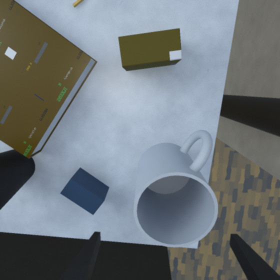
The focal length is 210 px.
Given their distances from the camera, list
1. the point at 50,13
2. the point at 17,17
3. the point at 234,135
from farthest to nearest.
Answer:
the point at 234,135
the point at 50,13
the point at 17,17

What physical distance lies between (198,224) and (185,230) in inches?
0.60

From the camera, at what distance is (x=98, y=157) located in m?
0.289

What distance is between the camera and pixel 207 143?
197 mm

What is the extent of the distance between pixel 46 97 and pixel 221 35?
218 millimetres

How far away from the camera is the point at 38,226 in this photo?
0.318 m

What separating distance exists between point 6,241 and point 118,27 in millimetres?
731

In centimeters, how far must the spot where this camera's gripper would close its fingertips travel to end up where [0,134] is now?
24.1

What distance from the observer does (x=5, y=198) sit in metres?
0.222

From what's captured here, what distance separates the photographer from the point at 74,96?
26.9 centimetres

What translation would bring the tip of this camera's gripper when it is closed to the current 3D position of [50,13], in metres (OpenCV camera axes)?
(-0.118, -0.198, 0.145)

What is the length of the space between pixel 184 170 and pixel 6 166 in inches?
7.72

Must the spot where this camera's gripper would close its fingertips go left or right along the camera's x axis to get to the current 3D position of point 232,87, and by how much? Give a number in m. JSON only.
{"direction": "right", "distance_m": 0.330}

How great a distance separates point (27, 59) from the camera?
231 mm

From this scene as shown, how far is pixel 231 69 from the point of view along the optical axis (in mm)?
785

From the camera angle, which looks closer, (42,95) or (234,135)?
(42,95)

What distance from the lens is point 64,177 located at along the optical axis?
297 millimetres

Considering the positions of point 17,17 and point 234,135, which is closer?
point 17,17

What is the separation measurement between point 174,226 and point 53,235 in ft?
0.665

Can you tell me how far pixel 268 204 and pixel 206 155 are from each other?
1167 millimetres

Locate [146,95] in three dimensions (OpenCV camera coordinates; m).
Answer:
(0.009, -0.057, 0.268)

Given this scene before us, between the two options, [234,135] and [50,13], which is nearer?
[50,13]

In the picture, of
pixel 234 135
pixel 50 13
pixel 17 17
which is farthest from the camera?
pixel 234 135

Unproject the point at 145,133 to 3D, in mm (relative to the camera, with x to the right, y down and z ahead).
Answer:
(8, -9, 279)

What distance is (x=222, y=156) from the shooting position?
106.3 cm

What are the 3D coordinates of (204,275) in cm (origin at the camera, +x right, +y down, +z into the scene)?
(38.4, 80.1, 123.7)
